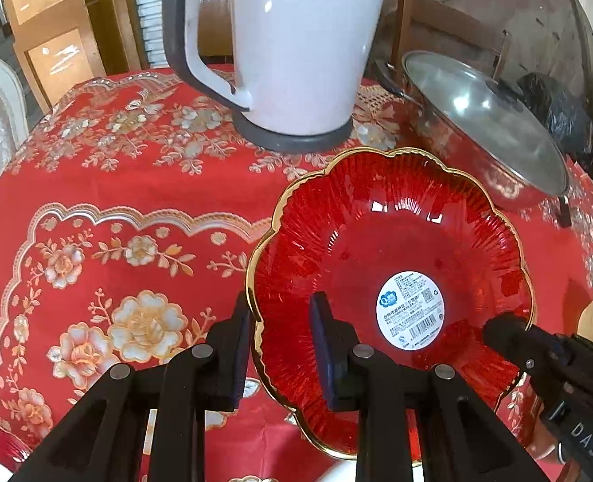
How far from the camera would you say the red bowl located at 390,264 is? In cm, please. Roughly is fine. Number only.

15

For this image, determine the depth of the tablecloth located at 129,193. In cm, please. Roughly is fine. Number only.

22

What's the camera depth reading for the white kettle located at 302,33? In cm, please. Roughly is fine. Number only.

16

Tell me the distance from the camera to the spot at pixel 263,445. In cm, please. Roughly is fine. Number only.

14

